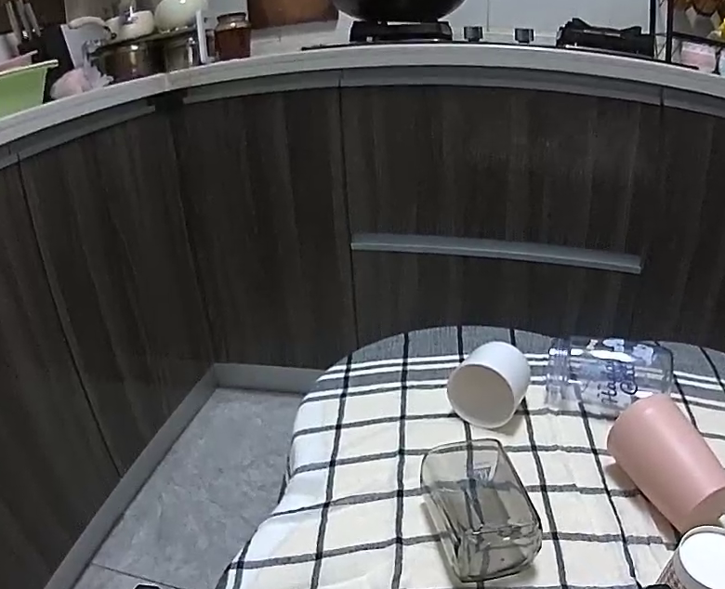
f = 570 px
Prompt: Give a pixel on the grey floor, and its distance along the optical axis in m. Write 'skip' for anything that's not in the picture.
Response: (187, 498), 1.13 m

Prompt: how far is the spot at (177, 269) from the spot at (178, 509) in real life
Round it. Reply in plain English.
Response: Roughly 0.53 m.

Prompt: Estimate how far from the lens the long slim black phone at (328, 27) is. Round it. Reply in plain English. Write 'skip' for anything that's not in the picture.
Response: skip

